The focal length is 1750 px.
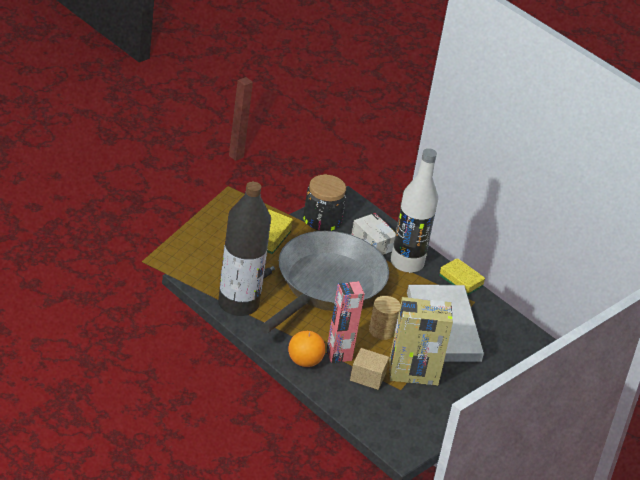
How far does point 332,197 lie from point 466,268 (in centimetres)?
33.5

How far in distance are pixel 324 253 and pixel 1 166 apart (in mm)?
1867

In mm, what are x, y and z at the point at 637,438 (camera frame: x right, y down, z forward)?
(879, 549, 4833)

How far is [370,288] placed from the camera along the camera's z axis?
3.786 metres

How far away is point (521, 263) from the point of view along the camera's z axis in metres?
4.111

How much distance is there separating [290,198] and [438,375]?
1984 mm

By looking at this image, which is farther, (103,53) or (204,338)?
(103,53)

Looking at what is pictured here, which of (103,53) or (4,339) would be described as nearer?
(4,339)

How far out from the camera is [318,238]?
3.851 m

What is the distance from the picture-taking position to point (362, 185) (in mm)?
5575

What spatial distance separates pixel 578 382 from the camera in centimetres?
347.2

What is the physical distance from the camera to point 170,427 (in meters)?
4.639

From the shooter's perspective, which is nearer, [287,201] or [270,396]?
[270,396]

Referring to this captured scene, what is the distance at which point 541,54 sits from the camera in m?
3.818

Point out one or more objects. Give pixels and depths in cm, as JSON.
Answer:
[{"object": "box", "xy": [374, 232], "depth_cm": 387.4}, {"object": "sponge", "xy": [462, 276], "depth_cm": 382.6}]

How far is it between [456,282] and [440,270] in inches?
1.94

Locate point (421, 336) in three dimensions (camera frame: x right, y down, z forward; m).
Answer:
(0.203, 0.193, 3.495)

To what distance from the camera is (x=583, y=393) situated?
352.2cm
